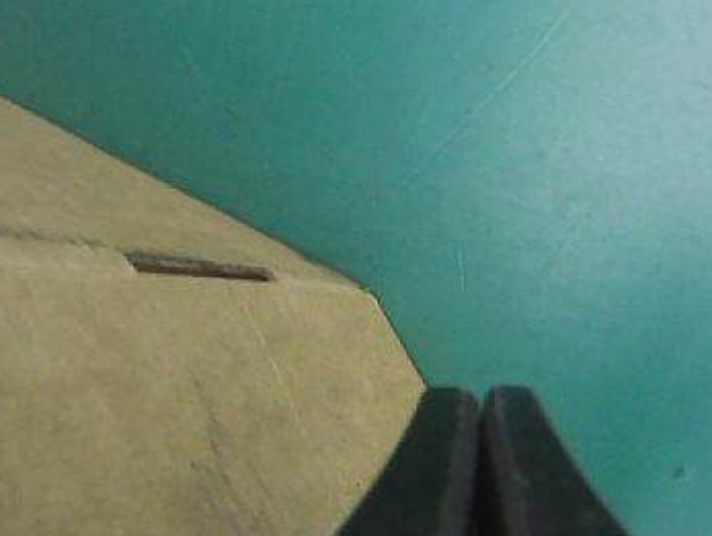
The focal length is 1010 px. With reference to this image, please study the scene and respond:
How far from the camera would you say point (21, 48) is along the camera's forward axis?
31.2cm

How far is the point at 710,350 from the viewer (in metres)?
0.25

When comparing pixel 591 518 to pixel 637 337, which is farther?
pixel 637 337

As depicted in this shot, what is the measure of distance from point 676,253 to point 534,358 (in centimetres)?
4.6

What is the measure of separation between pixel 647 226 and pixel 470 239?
0.153ft

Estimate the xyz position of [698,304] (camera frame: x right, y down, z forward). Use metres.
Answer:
(0.086, 0.010, 0.249)

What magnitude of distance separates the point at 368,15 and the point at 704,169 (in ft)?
0.33

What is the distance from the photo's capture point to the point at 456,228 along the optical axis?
0.27 meters

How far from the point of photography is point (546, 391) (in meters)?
0.26

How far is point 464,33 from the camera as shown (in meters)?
0.27

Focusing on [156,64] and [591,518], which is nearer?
[591,518]

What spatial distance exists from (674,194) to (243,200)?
11.9cm

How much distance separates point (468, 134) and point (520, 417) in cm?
16.9

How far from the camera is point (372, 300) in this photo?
27.3cm

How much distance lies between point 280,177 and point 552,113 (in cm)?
7.9

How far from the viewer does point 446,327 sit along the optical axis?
27.2cm

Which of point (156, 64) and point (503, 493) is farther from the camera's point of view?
point (156, 64)

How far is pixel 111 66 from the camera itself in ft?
0.99

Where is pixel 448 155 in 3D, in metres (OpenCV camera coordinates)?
(0.025, -0.030, 0.272)

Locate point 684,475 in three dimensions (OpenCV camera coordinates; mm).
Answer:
(82, 52, 251)

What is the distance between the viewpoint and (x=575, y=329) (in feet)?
0.85
